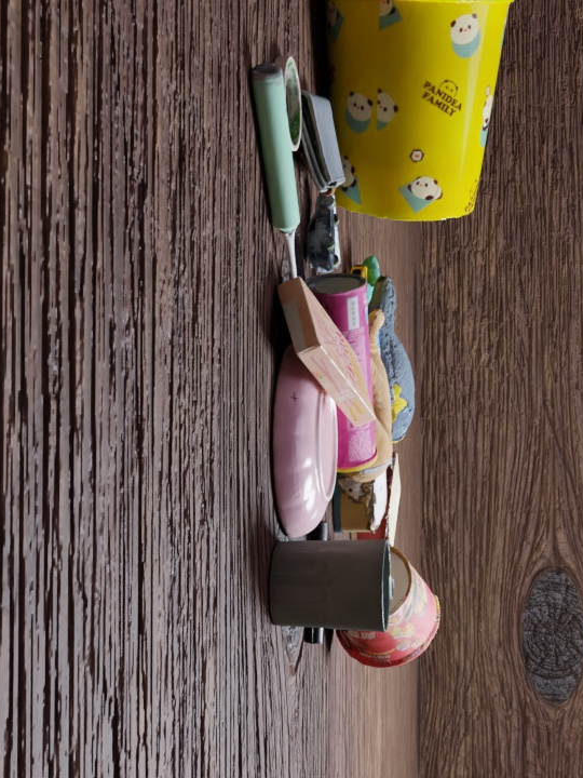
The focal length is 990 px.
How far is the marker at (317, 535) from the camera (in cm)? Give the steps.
Edge pixels: (321, 520), (319, 644)
True span parallel to the image plane ~ 13.5 cm
Apparent span = sqrt((321 - 319)**2 + (644 - 520)**2) = 124 px
Distance from the camera = focal length * true span / apparent span = 990 * 13.5 / 124 = 107.8 cm
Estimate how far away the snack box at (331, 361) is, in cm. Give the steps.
Edge pixels: (278, 286), (372, 419)
True span parallel to the image plane ~ 15.7 cm
Apparent span = sqrt((372 - 278)**2 + (419 - 286)**2) = 163 px
Distance from the camera = focal length * true span / apparent span = 990 * 15.7 / 163 = 95.4 cm
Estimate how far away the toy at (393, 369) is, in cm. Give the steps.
Edge pixels: (379, 275), (407, 432)
True span parallel to the image plane ~ 23.8 cm
Apparent span = sqrt((407 - 379)**2 + (432 - 275)**2) = 159 px
Distance from the camera = focal length * true span / apparent span = 990 * 23.8 / 159 = 148.2 cm
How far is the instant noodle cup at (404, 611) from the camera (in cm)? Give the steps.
Edge pixels: (415, 567), (357, 660)
True span parallel to the image plane ~ 13.6 cm
Apparent span = sqrt((415 - 357)**2 + (660 - 567)**2) = 110 px
Distance from the camera = focal length * true span / apparent span = 990 * 13.6 / 110 = 122.4 cm
